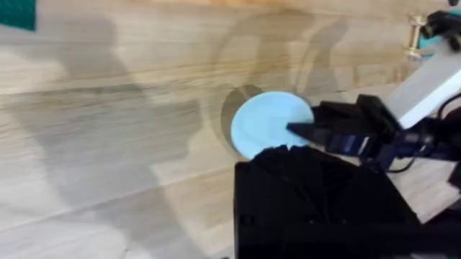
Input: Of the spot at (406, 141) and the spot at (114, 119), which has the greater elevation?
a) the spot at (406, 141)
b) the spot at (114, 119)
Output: a
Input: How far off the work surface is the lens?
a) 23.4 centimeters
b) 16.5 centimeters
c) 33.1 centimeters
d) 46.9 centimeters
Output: c
